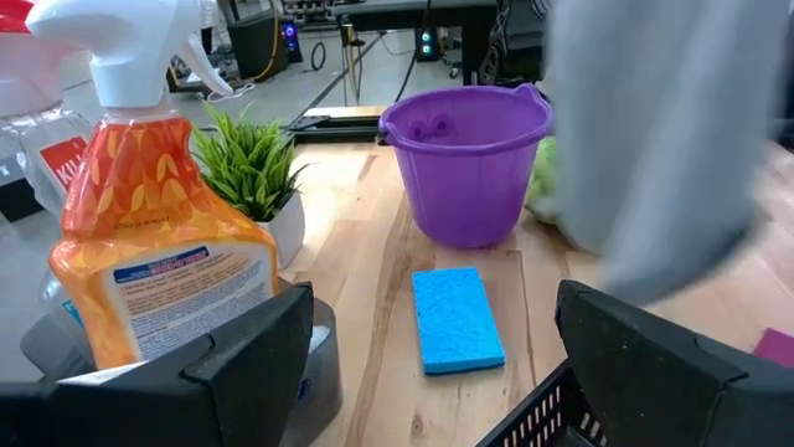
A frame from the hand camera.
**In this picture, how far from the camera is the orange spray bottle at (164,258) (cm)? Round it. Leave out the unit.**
21

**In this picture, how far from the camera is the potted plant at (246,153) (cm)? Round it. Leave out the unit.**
37

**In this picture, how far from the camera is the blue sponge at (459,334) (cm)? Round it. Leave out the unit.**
32

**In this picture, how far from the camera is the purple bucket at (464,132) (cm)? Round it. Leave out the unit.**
47

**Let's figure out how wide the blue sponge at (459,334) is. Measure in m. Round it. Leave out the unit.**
0.06

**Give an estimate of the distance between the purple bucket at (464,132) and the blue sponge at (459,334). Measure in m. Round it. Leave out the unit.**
0.25

